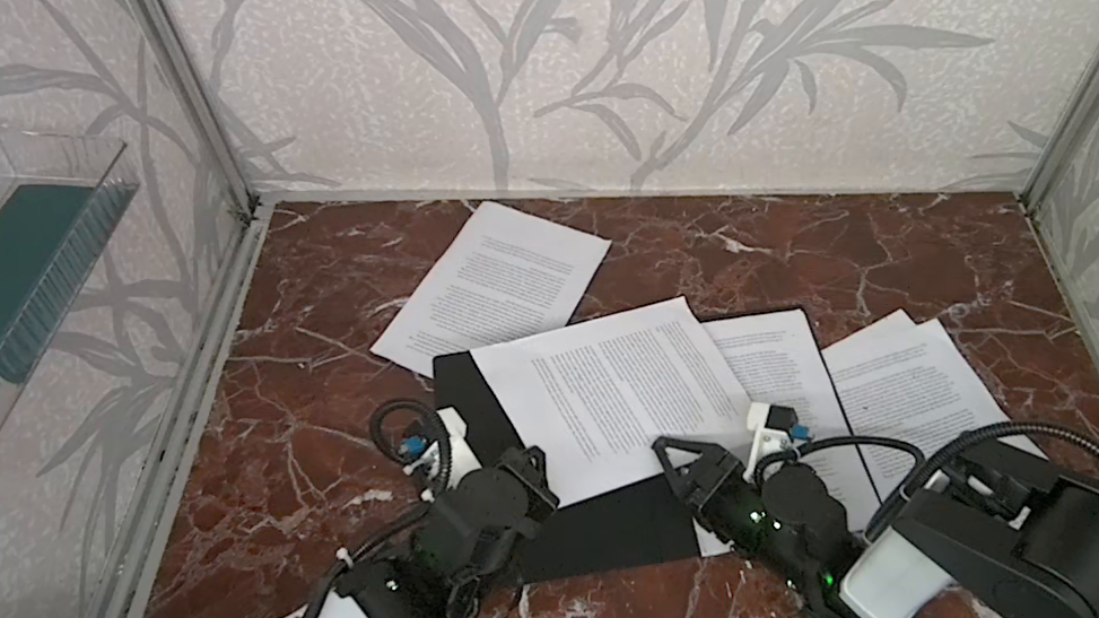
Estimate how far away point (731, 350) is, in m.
1.06
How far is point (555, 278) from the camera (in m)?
1.14
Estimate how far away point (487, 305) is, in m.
1.12
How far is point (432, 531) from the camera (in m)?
0.63
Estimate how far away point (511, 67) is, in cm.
111.1
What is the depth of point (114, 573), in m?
0.93
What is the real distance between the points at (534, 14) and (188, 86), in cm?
45.9
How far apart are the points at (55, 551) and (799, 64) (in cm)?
103.9
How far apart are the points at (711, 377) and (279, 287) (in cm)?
59.6
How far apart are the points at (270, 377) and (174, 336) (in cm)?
16.7
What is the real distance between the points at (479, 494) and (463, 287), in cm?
53.0
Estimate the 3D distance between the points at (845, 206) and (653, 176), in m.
0.29
